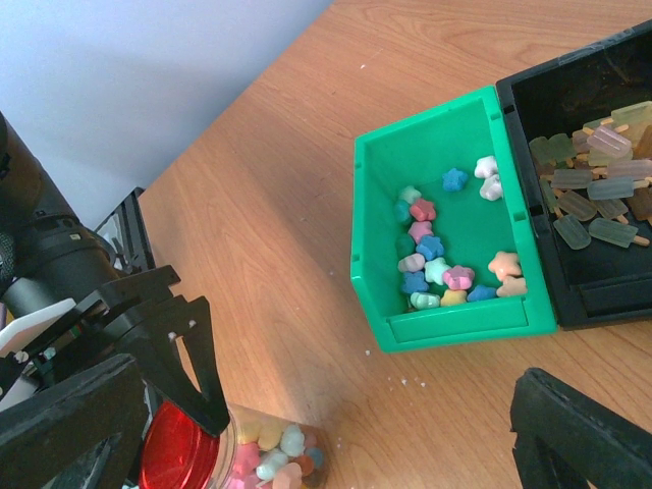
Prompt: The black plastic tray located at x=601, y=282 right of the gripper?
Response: Yes

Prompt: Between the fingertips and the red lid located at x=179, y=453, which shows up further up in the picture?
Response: The fingertips

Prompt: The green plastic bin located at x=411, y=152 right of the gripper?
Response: Yes

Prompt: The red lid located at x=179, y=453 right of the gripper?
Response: No

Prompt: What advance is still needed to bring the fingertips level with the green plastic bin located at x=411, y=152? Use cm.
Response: Approx. 28.4 cm

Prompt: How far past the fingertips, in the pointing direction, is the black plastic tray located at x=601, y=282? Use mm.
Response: Approx. 128 mm

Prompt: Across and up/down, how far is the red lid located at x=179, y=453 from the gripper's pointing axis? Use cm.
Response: 8.5 cm left, then 13.2 cm down

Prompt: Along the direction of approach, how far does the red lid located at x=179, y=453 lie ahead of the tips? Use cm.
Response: Approx. 7.7 cm

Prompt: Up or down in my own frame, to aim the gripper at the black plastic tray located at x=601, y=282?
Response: Down

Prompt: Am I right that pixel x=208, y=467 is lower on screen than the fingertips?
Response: Yes

